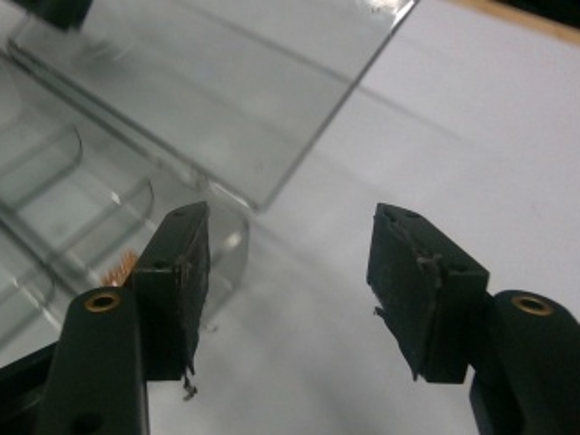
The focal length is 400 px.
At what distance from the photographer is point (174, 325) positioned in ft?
0.237

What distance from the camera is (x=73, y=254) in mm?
182

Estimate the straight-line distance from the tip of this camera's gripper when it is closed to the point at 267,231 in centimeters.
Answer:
9.1

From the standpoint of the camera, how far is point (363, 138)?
25.0cm

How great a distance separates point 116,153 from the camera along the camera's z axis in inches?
7.03

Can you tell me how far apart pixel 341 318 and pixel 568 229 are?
0.139 metres

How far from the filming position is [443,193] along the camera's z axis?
0.758 feet

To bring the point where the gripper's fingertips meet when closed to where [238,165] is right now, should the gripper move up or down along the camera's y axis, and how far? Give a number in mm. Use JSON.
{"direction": "up", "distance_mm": 36}

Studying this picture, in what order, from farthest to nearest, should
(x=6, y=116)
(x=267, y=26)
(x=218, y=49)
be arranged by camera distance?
(x=267, y=26) → (x=218, y=49) → (x=6, y=116)

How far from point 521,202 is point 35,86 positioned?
27.2 cm

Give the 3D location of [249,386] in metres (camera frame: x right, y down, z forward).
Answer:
(-0.017, 0.069, 0.160)

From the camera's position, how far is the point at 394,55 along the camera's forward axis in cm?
30.4

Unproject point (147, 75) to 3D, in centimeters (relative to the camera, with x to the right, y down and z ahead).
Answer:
(-9.9, -10.0, 26.6)

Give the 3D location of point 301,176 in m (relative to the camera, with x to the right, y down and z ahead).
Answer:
(0.006, -0.023, 0.227)

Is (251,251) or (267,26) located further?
(267,26)

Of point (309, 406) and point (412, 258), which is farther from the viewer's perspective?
point (309, 406)

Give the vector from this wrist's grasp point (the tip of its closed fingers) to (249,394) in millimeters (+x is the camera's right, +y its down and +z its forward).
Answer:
(-14, 65, 46)

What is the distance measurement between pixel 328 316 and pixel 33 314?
5.20 inches

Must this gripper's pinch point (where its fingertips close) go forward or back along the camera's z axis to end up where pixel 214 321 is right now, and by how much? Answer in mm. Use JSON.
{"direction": "forward", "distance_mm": 61}

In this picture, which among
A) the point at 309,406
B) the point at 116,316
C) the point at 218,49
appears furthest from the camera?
the point at 218,49

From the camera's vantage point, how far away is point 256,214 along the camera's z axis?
8.13 inches

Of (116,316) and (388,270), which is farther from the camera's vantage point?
(388,270)

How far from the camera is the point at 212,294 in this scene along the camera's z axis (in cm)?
17.9

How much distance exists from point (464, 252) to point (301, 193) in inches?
5.70

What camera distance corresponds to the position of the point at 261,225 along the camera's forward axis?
0.205m

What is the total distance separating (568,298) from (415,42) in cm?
21.3
